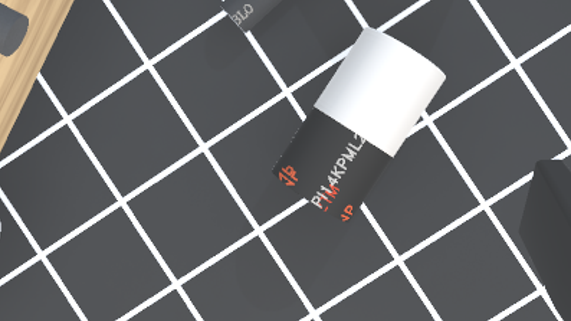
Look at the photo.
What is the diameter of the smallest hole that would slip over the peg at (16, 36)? 1.3 cm
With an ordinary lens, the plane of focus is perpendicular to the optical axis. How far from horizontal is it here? 5 deg
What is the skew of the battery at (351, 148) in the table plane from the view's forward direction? 34 deg
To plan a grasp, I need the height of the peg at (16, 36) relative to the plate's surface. 1.3 cm
